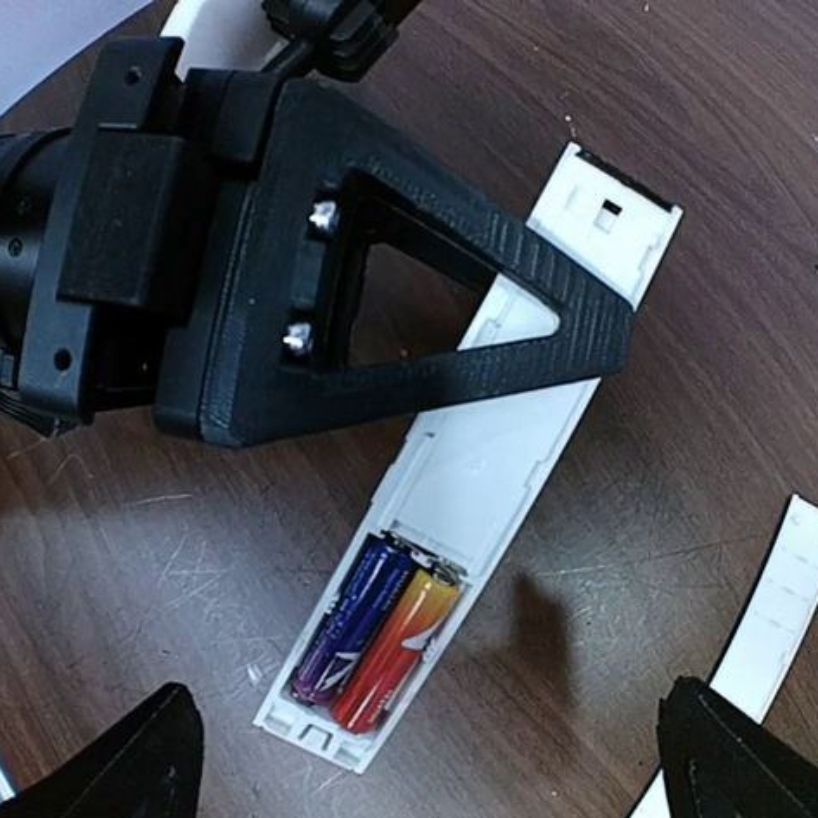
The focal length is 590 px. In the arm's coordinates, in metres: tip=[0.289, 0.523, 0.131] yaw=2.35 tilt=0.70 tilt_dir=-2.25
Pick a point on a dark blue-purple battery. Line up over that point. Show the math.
Dark blue-purple battery: at (384, 571)
Going straight down, the gripper lands at: (462, 647)
Offset right in the image ~ -0.011 m
Offset up in the image ~ 0.029 m
Image right, in the arm's axes = (cos(yaw), sin(yaw)) = (cos(2.35), sin(2.35)) = (-0.703, 0.711)
Image up, in the arm's axes = (-sin(yaw), cos(yaw)) = (-0.711, -0.703)
Move = offset right * image right + offset up * image up = -0.011 * (-0.703, 0.711) + 0.029 * (-0.711, -0.703) = (-0.013, -0.028) m
Target = tip + move = (0.289, 0.523) + (-0.013, -0.028) = (0.276, 0.495) m
Length of the move = sqrt((-0.013)**2 + (-0.028)**2) = 0.031 m
Lined up already (within 0.02 m)? 0.031 >= 0.02, so no
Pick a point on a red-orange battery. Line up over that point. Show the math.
Red-orange battery: at (426, 604)
Going straight down, the gripper lands at: (462, 647)
Offset right in the image ~ -0.003 m
Offset up in the image ~ 0.021 m
Image right, in the arm's axes = (cos(yaw), sin(yaw)) = (cos(2.35), sin(2.35)) = (-0.703, 0.711)
Image up, in the arm's axes = (-sin(yaw), cos(yaw)) = (-0.711, -0.703)
Move = offset right * image right + offset up * image up = -0.003 * (-0.703, 0.711) + 0.021 * (-0.711, -0.703) = (-0.013, -0.017) m
Target = tip + move = (0.289, 0.523) + (-0.013, -0.017) = (0.276, 0.506) m
Length of the move = sqrt((-0.013)**2 + (-0.017)**2) = 0.021 m
Lined up already (within 0.02 m)? 0.021 >= 0.02, so no
